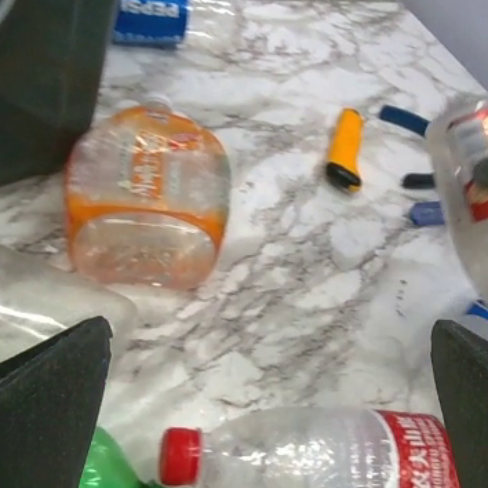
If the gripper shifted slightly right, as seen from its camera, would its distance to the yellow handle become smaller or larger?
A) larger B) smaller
B

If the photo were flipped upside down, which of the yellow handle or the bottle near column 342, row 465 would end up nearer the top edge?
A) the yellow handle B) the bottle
B

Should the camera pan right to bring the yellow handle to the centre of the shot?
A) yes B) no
A

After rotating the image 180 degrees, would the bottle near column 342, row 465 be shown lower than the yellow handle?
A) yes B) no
B

